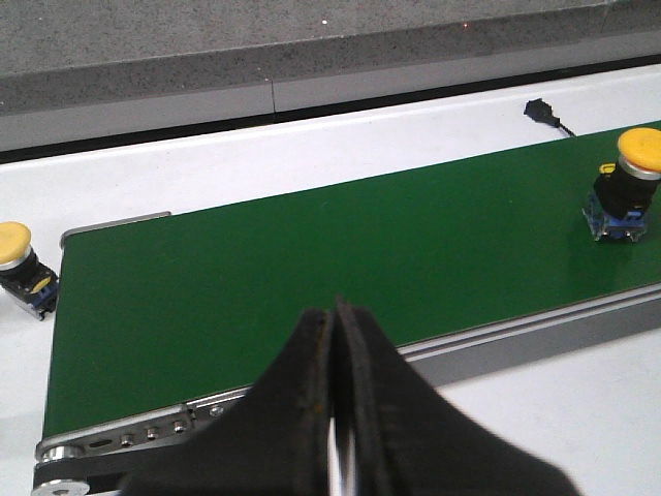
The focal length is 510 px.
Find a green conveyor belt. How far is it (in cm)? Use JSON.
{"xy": [180, 305], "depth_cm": 32.6}
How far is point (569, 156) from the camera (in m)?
0.415
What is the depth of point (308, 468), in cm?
6.0
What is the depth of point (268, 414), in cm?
7.2
